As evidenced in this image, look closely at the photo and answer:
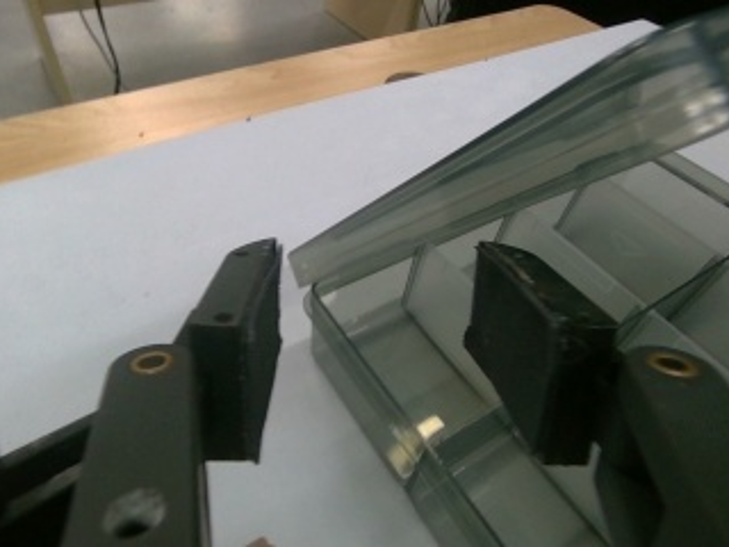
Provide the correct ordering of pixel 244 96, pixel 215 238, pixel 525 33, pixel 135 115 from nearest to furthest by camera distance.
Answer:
pixel 215 238 → pixel 135 115 → pixel 244 96 → pixel 525 33

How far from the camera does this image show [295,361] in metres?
0.193

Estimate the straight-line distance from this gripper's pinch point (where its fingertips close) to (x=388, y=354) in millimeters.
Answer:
92

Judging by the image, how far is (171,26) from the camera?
6.485 feet

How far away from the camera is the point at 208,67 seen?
1.778 meters

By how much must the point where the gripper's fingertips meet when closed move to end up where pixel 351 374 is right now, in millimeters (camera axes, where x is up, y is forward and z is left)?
(-30, 42, 6)

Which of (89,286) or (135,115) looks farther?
(135,115)

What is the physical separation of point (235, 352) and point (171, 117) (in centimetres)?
30.5

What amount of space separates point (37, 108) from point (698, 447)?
186.5 cm

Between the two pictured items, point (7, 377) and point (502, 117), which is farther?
point (502, 117)

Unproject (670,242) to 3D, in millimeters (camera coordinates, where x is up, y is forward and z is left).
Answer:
(13, 212, -125)

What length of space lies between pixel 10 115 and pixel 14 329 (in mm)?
1663

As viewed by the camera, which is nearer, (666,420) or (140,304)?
(666,420)

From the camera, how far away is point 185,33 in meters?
1.946

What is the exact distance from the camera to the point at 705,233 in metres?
0.234

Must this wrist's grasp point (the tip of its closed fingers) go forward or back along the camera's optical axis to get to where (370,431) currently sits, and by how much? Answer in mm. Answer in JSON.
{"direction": "forward", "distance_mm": 57}

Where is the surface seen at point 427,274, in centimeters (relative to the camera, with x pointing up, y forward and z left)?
(0.0, 19.1, -2.3)

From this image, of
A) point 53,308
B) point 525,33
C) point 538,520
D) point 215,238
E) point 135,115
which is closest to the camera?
point 538,520

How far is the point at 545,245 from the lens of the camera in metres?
0.201

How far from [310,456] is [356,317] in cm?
6.1

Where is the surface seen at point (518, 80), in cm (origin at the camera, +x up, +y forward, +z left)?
(14.3, 37.4, -11.3)

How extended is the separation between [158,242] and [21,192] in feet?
0.272

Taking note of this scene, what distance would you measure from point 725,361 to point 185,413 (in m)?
0.224

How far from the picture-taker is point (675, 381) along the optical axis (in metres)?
0.068

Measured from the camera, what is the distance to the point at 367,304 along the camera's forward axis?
0.698 feet

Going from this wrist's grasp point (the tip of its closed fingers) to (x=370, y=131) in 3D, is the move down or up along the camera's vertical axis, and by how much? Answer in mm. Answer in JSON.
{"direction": "up", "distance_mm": 91}

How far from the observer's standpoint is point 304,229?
0.797 feet
